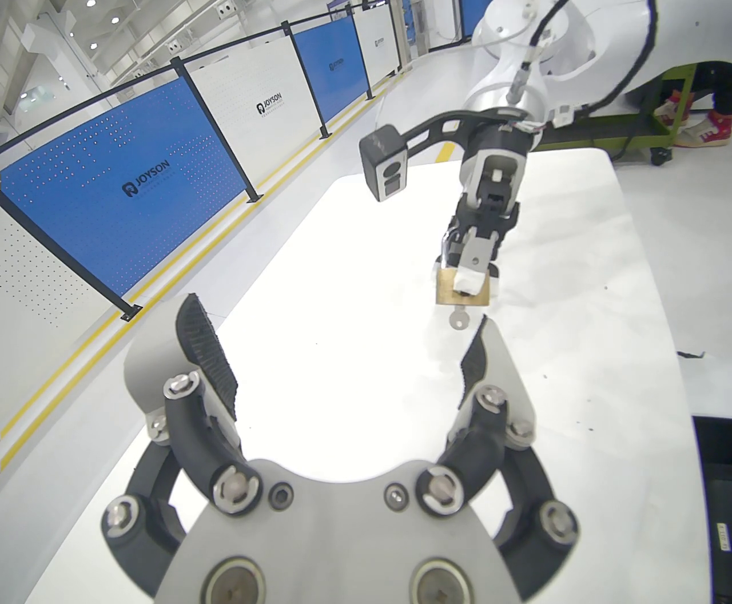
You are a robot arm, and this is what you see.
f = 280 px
Q1. The spot at (227, 127) or the spot at (372, 379): which one is farther away from the camera?
A1. the spot at (227, 127)

Q2. Work out whether the spot at (325, 428) or the spot at (64, 231) is the more distant one.
A2. the spot at (64, 231)

Q3. Is the spot at (304, 272) located more distant from the camera compared to the spot at (381, 279)?
A3. yes

Q4. Can you estimate how far the spot at (381, 279) is from the spot at (325, 428)? Use cm.
A4. 23.4 cm

Q5. How far does the camera sit from the spot at (254, 294)? Use cm.
A5. 50.9 cm

Q6. Using depth, how far is the spot at (304, 272) from the spot at (64, 231)? Use cm.
A6. 180.3 cm

Q7. Between the spot at (227, 127) and the spot at (372, 379), how far is it? Use cm.
A7. 261.0 cm

